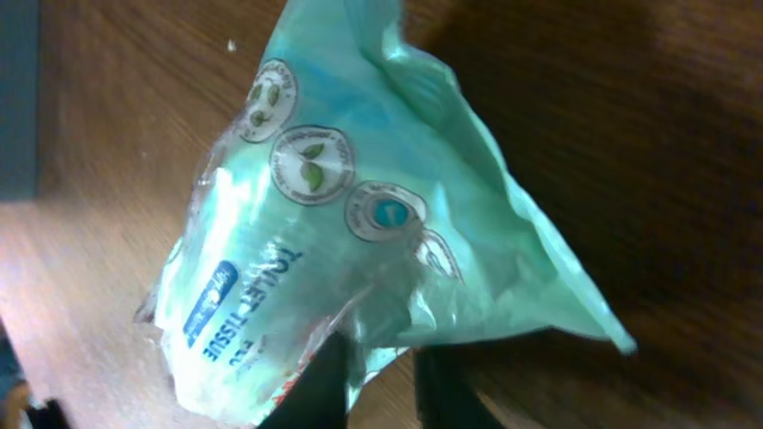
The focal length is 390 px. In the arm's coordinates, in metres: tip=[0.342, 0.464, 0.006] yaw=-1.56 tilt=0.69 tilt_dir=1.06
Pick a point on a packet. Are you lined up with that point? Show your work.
Packet: at (370, 232)
Going straight down, the gripper lands at: (405, 337)
Gap right in the picture ≈ 0.006 m, ignoring height (the point only appears left of the landing spot because of the viewpoint)
Gap up in the picture ≈ 0.032 m
Picture right, in the arm's axes = (cos(yaw), sin(yaw)) = (cos(-1.56), sin(-1.56)) = (0.011, -1.000)
Picture up, in the arm's axes = (-sin(yaw), cos(yaw)) = (1.000, 0.011)
Move = gap right · picture right + gap up · picture up = 0.006 · (0.011, -1.000) + 0.032 · (1.000, 0.011) = (0.032, -0.006) m
New position = tip + move = (0.342, 0.464) + (0.032, -0.006) = (0.374, 0.458) m
Length of the move = √(0.032² + (-0.006)²) = 0.033 m
Lined up (within 0.02 m)? 0.033 ≥ 0.02, so no
